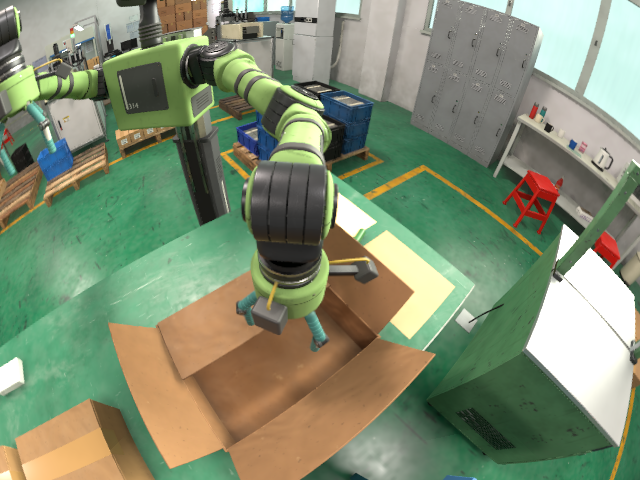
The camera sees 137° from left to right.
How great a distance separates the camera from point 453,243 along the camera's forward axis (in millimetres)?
1798

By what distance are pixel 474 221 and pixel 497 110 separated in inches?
56.13

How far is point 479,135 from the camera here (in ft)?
8.389

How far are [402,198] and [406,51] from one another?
268.7cm

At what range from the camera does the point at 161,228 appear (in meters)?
1.689

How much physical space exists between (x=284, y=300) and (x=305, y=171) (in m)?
0.128

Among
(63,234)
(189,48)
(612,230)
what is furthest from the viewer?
(612,230)

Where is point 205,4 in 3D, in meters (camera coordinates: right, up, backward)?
(-2.920, 6.005, -4.498)

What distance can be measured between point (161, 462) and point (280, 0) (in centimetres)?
699.0

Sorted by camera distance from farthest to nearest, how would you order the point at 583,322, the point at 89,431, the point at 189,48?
1. the point at 583,322
2. the point at 189,48
3. the point at 89,431

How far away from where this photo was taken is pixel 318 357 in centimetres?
46.9

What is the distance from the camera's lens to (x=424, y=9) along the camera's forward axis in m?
2.488

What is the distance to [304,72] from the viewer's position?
13.053ft

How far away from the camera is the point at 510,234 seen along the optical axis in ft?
6.333

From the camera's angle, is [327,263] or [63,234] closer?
[327,263]

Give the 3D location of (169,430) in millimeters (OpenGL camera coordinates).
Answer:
(-188, -237, -237)

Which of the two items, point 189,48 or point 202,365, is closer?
point 202,365

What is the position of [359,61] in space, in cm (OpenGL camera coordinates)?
(67.0, 302.6, -381.1)

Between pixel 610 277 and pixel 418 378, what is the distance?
1.065 metres

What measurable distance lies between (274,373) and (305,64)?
4.693 metres

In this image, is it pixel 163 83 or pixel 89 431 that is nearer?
pixel 89 431

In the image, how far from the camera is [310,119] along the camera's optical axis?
31.5cm

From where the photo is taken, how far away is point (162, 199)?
6.218ft
